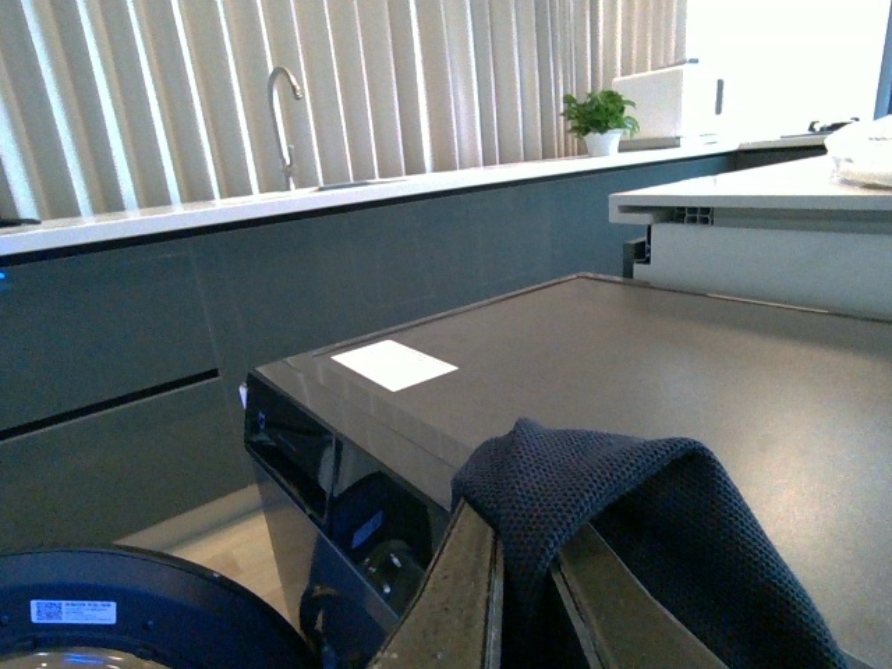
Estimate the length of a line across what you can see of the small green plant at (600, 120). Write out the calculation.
Real span: about 26.5 cm
Endpoints: (596, 92), (605, 155)
Span in the image = sqrt((605 - 596)^2 + (155 - 92)^2) = 64 px
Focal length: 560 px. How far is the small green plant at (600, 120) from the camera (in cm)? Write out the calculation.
Depth = focal length * real span / span in the image = 560 * 26.5 / 64 = 231.9 cm
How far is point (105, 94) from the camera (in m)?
1.526
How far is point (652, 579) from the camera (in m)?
0.094
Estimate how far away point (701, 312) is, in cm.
61.9
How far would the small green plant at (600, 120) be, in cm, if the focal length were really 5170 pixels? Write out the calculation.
Depth = focal length * real span / span in the image = 5170 * 26.5 / 64 = 2140.7 cm
